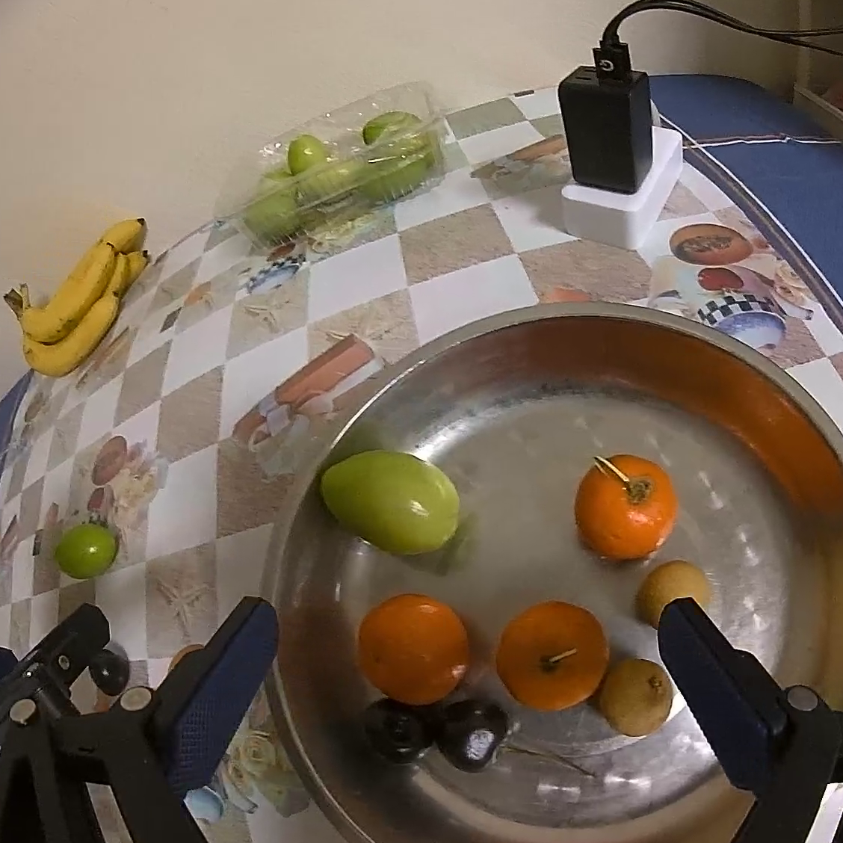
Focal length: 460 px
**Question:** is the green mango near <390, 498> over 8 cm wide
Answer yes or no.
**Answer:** No

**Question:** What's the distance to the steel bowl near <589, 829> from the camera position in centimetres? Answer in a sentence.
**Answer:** It's about 12.8 cm away.

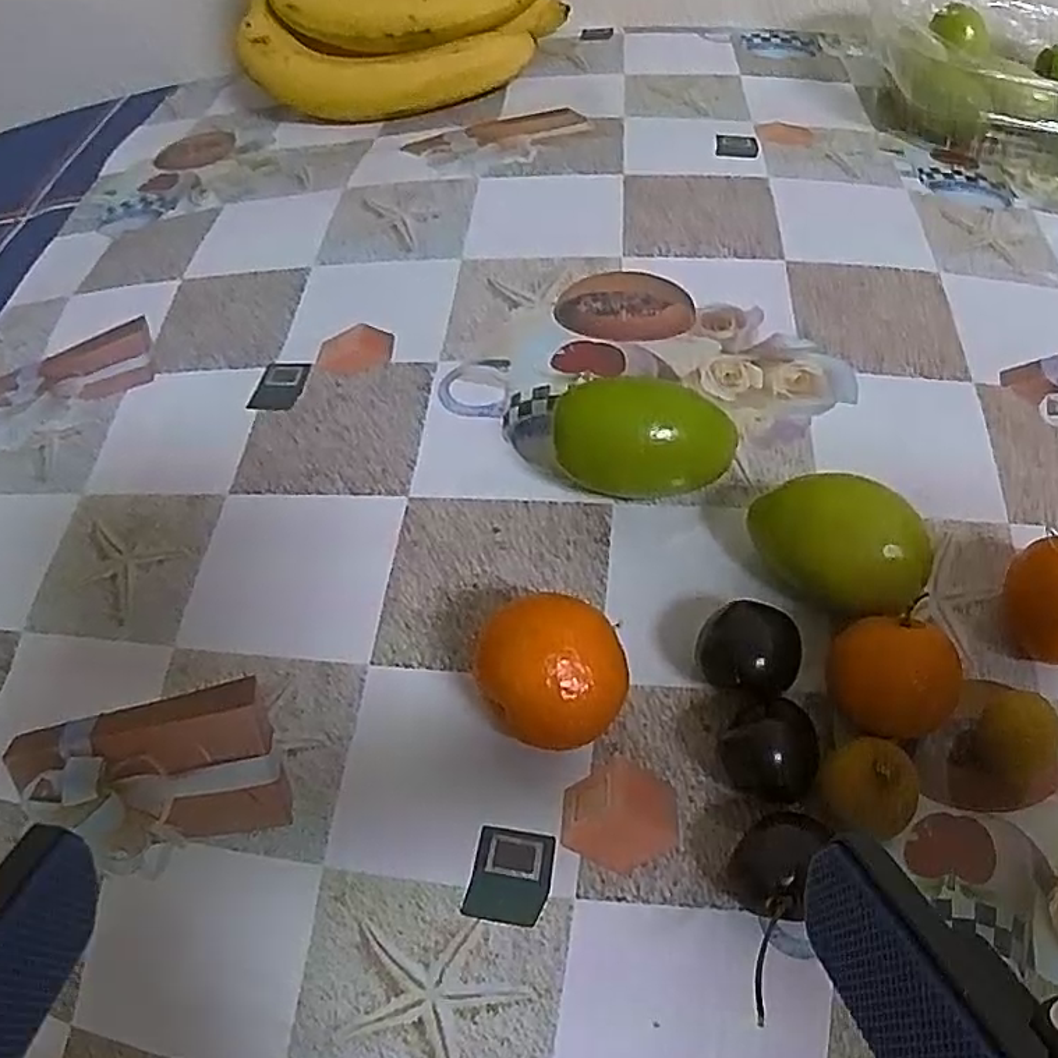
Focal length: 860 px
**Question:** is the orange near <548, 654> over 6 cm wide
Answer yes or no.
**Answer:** No

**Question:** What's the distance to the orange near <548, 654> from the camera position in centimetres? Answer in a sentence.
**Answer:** It's about 20.4 cm away.

